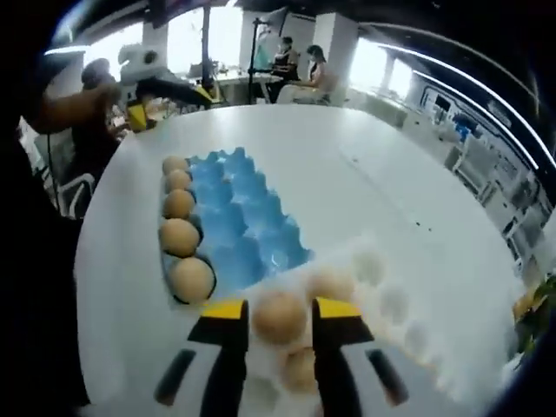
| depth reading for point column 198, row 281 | 13.0 cm |
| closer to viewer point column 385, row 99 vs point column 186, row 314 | Point column 186, row 314 |
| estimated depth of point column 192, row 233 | 16.5 cm |
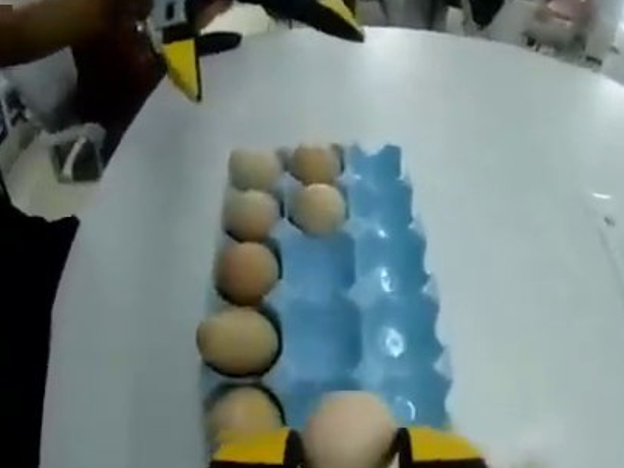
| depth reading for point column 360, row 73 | 41.6 cm |
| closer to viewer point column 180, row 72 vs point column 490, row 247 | Point column 180, row 72 |
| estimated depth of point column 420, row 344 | 17.9 cm |
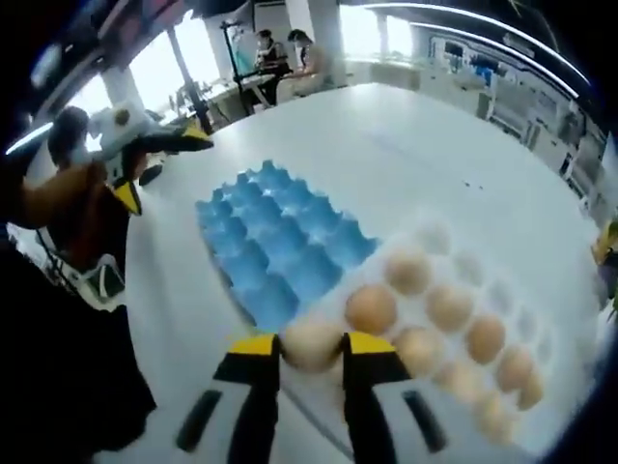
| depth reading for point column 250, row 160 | 39.1 cm |
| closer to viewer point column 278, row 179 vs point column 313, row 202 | Point column 313, row 202 |
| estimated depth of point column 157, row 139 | 19.3 cm |
